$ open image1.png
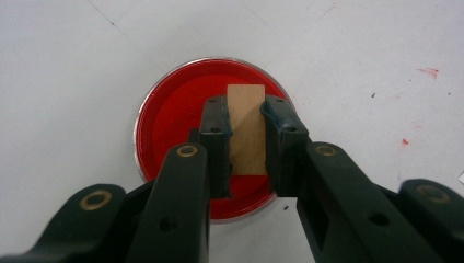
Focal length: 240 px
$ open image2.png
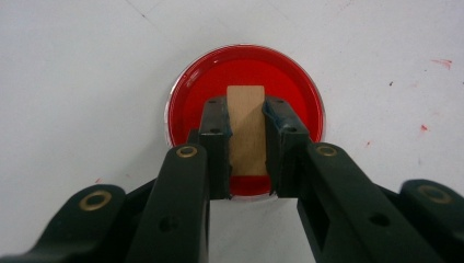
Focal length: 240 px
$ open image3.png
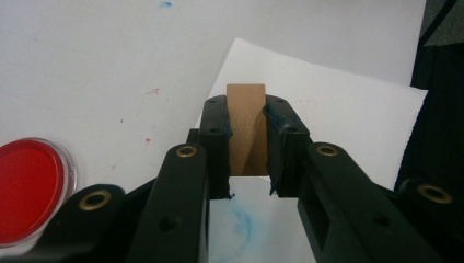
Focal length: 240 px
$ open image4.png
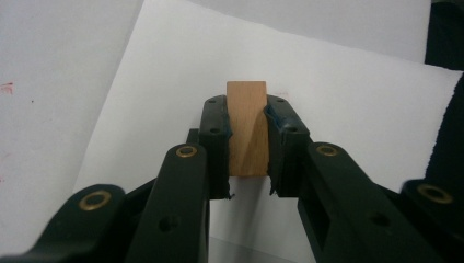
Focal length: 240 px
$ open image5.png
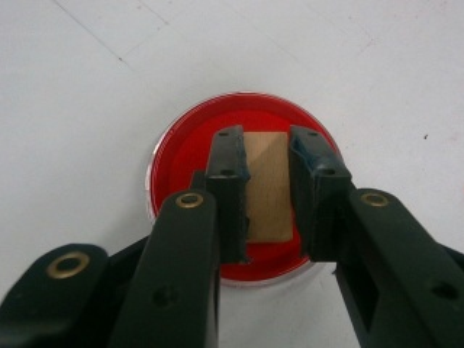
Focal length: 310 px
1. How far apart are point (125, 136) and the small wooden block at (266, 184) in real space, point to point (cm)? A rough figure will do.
From point (125, 136) to the small wooden block at (266, 184) it is 7 cm.
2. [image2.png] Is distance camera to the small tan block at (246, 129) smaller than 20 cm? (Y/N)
Y.
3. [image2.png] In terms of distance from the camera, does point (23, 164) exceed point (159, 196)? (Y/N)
Y.
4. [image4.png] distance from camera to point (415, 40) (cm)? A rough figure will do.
Relative to the camera, point (415, 40) sits at a depth of 12 cm.
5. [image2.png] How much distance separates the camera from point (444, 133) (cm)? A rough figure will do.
In camera coordinates, point (444, 133) has a depth of 13 cm.
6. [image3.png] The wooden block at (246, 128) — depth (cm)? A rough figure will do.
The camera sees the wooden block at (246, 128) at a depth of 10 cm.
